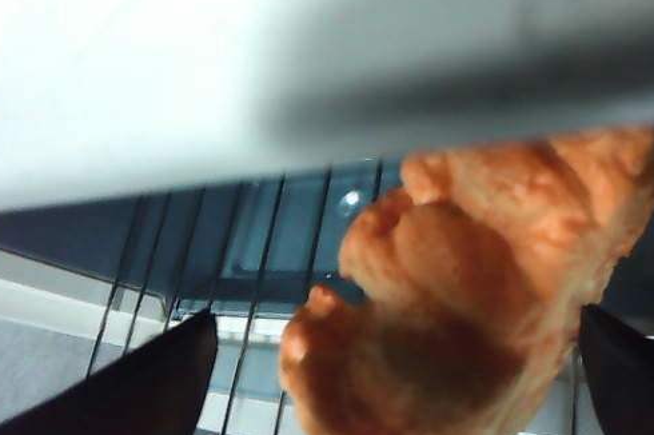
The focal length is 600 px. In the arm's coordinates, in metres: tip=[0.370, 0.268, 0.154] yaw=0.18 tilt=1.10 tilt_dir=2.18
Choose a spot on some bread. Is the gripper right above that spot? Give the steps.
Bread: pixel (466, 319)
Where the gripper would land: (402, 326)
Error right in the image ≈ 0.017 m
Error up in the image ≈ -0.003 m
Image right, in the arm's axes = (cos(yaw), sin(yaw)) = (cos(0.18), sin(0.18)) = (0.984, 0.179)
Image up, in the arm's axes = (-sin(yaw), cos(yaw)) = (-0.179, 0.984)
Move = error right × image right + error up × image up = 0.017 × (0.984, 0.179) + (-0.003) × (-0.179, 0.984) = (0.017, 0.000) m
New position = tip + move = (0.370, 0.268) + (0.017, 0.000) = (0.387, 0.268) m
Distance to move = √(0.017² + 0.000²) = 0.017 m
Lined up (within 0.02 m)? 0.017 < 0.02, so yes
